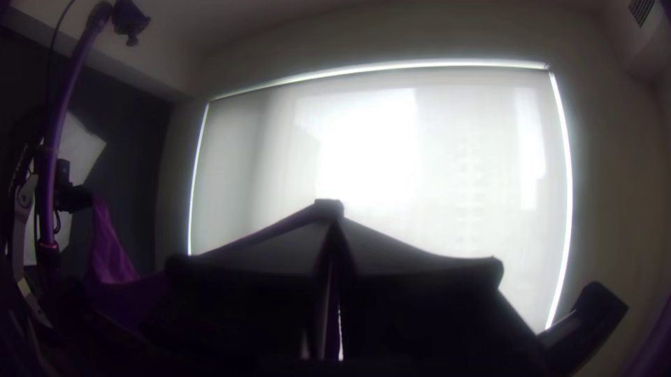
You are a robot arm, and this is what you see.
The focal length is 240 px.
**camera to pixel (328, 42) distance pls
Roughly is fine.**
1.05 meters.

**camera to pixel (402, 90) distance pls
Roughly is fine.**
0.88 meters.

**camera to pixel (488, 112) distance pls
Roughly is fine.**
0.74 meters.

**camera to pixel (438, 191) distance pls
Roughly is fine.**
0.77 meters.

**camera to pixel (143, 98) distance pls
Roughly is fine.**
1.37 meters.

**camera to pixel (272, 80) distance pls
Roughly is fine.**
1.13 meters.

